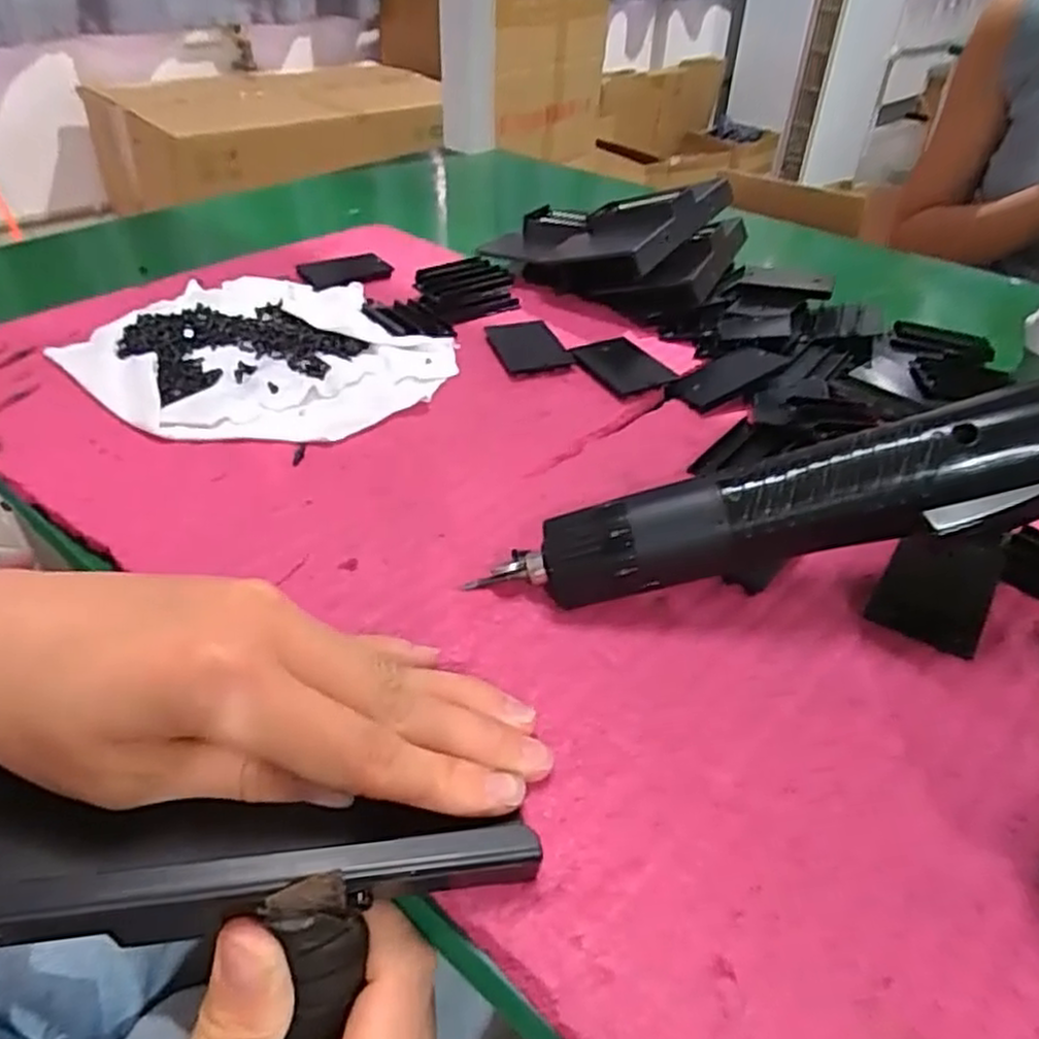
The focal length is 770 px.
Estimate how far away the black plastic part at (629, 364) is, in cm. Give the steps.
Edges: (569, 351), (676, 376)
Physical size ~ 5.9 cm
Apparent size = sqrt((676 - 569)**2 + (376 - 351)**2) = 110 px
Depth = focal length * physical size / apparent size = 770 * 5.9 / 110 = 41.3 cm
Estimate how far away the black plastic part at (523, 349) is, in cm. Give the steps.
Edges: (485, 329), (573, 362)
Physical size ~ 5.3 cm
Apparent size = sqrt((573 - 485)**2 + (362 - 329)**2) = 94 px
Depth = focal length * physical size / apparent size = 770 * 5.3 / 94 = 43.4 cm
